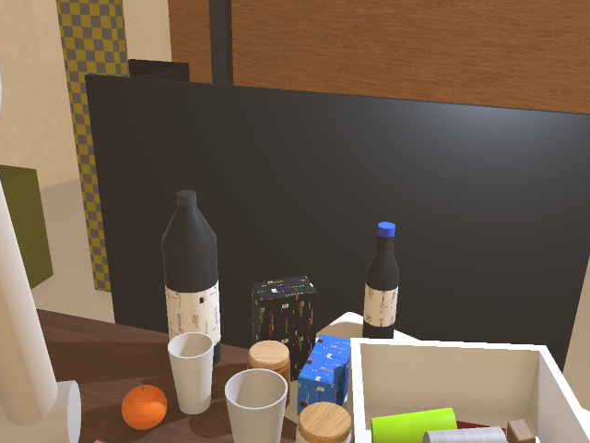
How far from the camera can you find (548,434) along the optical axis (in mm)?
814

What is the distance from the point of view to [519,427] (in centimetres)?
81.1

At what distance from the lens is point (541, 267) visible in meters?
1.204

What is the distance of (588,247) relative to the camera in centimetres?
115.9

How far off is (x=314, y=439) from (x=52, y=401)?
0.304 metres

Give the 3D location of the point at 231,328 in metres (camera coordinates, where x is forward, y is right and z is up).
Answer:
(1.514, -0.164, -0.277)

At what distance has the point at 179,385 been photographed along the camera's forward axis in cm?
88.7

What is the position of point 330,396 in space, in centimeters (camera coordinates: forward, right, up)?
(86.6, 5.3, -26.2)

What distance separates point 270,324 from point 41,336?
0.378 metres

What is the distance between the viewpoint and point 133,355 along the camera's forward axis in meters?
1.048

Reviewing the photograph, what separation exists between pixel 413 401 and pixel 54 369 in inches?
23.93

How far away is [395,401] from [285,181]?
579 millimetres

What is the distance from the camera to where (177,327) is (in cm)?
97.6

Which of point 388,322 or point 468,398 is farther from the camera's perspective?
point 388,322

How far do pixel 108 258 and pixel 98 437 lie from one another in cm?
75.2

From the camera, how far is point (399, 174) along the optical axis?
122.6 cm

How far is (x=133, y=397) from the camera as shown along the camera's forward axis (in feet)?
2.818

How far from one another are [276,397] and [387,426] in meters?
0.162

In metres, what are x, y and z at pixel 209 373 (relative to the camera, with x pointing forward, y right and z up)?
(0.893, -0.130, -0.232)
